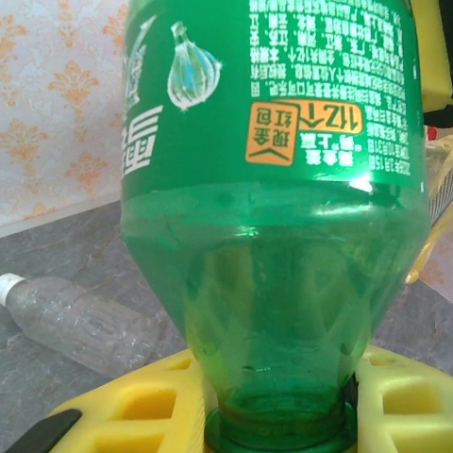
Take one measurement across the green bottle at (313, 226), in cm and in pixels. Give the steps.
Physical size ≈ 5.4 cm
Endpoints: (122, 226), (428, 226)
Size in the image = 428 − 122 = 306 px
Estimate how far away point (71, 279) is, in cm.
43.3
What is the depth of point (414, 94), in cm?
7.0
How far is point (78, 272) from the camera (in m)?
0.44
